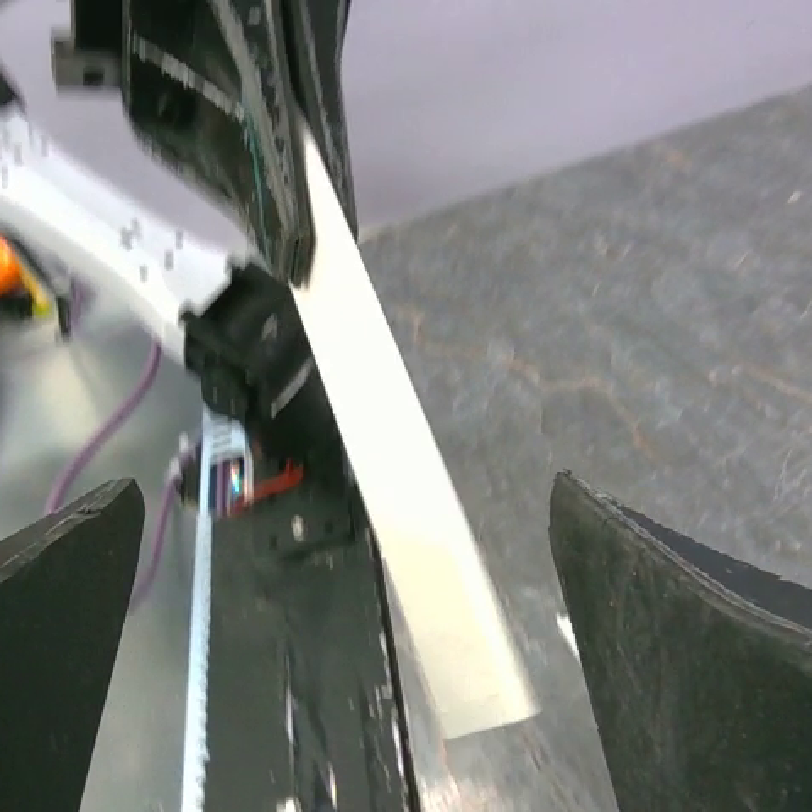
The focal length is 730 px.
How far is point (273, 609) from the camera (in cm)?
46.7
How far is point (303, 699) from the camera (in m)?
0.422
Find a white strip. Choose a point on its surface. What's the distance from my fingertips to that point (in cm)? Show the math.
Where the fingertips would meet: pixel (343, 492), depth ≈ 14.9 cm
White strip: pixel (471, 667), depth ≈ 12.4 cm
Ahead = object depth − fingertip depth = 12.4 − 14.9 = -2.5 cm
Right of the fingertips ≈ 2.2 cm
Down from the fingertips ≈ 2.7 cm
Distance = √(ahead² + right² + down²) = √((-2.5)² + 2.2² + 2.7²) = 4.3 cm
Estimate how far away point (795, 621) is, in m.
0.075
